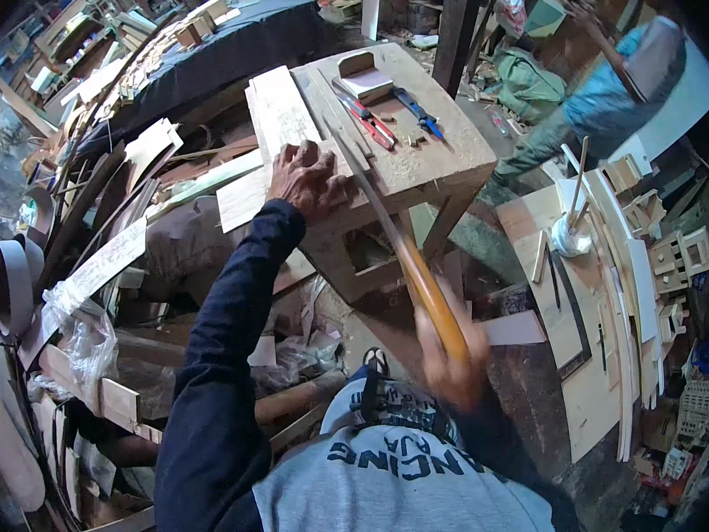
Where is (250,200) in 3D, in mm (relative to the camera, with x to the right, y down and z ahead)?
(-166, -106, 405)

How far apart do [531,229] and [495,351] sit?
964mm

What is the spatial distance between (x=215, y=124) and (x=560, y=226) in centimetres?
197.2

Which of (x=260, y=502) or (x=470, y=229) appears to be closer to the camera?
(x=260, y=502)

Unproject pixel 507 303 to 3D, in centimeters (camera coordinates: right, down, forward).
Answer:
(59.6, 14.2, 93.1)

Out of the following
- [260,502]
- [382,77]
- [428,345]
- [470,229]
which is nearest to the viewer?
[260,502]

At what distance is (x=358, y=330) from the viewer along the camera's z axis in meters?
1.320

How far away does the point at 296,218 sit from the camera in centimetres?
36.0

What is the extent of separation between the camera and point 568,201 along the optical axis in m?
0.462

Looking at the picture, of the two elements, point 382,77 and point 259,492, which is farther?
point 382,77

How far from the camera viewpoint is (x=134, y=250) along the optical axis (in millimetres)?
504

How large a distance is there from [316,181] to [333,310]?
1050 millimetres

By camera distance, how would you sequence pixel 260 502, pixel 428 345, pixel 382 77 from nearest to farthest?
pixel 260 502 < pixel 428 345 < pixel 382 77

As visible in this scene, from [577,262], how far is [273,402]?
40.60 inches

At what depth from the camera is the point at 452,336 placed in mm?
244

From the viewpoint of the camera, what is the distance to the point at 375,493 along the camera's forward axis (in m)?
0.169

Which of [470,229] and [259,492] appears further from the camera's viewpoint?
[470,229]

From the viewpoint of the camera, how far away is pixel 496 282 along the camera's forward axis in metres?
1.377

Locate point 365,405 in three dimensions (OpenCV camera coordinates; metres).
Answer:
(0.020, 0.245, 0.435)

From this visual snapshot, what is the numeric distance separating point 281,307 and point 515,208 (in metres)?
1.227

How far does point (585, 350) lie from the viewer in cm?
40.2

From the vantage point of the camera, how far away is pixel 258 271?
1.071 feet

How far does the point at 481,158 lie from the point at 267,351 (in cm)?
86.5
